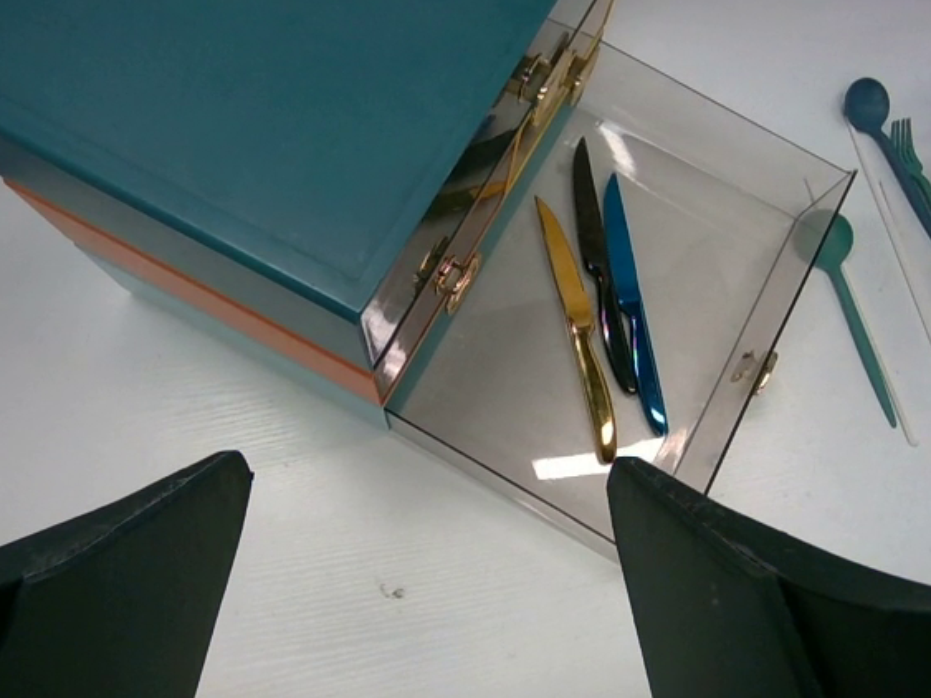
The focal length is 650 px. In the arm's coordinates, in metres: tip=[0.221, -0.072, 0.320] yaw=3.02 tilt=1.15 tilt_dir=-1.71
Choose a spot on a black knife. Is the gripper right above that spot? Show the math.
Black knife: at (587, 214)
Where the gripper would land: (422, 539)
Gap right in the image ≈ 0.124 m
Gap up in the image ≈ 0.251 m
Image right, in the arm's axes = (cos(yaw), sin(yaw)) = (cos(3.02), sin(3.02)) = (-0.993, 0.121)
Image up, in the arm's axes = (-sin(yaw), cos(yaw)) = (-0.121, -0.993)
Move = gap right · image right + gap up · image up = 0.124 · (-0.993, 0.121) + 0.251 · (-0.121, -0.993) = (-0.154, -0.234) m
New position = tip + move = (0.221, -0.072) + (-0.154, -0.234) = (0.067, -0.306) m
Length of the move = √((-0.154)² + (-0.234)²) = 0.280 m
Lined up (within 0.02 m)? 0.280 ≥ 0.02, so no
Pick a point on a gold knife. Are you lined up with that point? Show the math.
Gold knife: at (566, 272)
Where the gripper would land: (422, 539)
Gap right in the image ≈ 0.105 m
Gap up in the image ≈ 0.200 m
Image right, in the arm's axes = (cos(yaw), sin(yaw)) = (cos(3.02), sin(3.02)) = (-0.993, 0.121)
Image up, in the arm's axes = (-sin(yaw), cos(yaw)) = (-0.121, -0.993)
Move = gap right · image right + gap up · image up = 0.105 · (-0.993, 0.121) + 0.200 · (-0.121, -0.993) = (-0.128, -0.186) m
New position = tip + move = (0.221, -0.072) + (-0.128, -0.186) = (0.093, -0.258) m
Length of the move = √((-0.128)² + (-0.186)²) = 0.226 m
Lined up (within 0.02 m)? 0.226 ≥ 0.02, so no
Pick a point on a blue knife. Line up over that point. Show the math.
Blue knife: at (617, 235)
Where the gripper would land: (422, 539)
Gap right in the image ≈ 0.147 m
Gap up in the image ≈ 0.233 m
Image right, in the arm's axes = (cos(yaw), sin(yaw)) = (cos(3.02), sin(3.02)) = (-0.993, 0.121)
Image up, in the arm's axes = (-sin(yaw), cos(yaw)) = (-0.121, -0.993)
Move = gap right · image right + gap up · image up = 0.147 · (-0.993, 0.121) + 0.233 · (-0.121, -0.993) = (-0.174, -0.214) m
New position = tip + move = (0.221, -0.072) + (-0.174, -0.214) = (0.047, -0.286) m
Length of the move = √((-0.174)² + (-0.214)²) = 0.276 m
Lined up before the move (within 0.02 m)? 0.276 ≥ 0.02, so no
